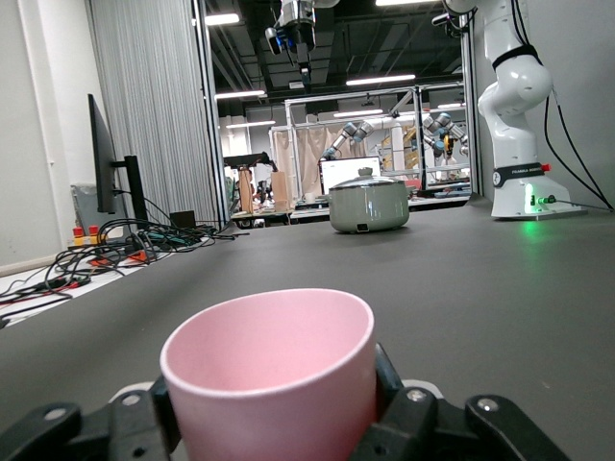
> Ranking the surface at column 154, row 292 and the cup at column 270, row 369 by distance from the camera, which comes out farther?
surface at column 154, row 292
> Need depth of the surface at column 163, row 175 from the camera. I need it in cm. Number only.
285
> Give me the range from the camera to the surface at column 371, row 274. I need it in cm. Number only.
57
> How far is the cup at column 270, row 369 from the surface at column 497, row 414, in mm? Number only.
91
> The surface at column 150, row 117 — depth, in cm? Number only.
281
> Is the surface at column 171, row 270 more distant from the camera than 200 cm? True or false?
false
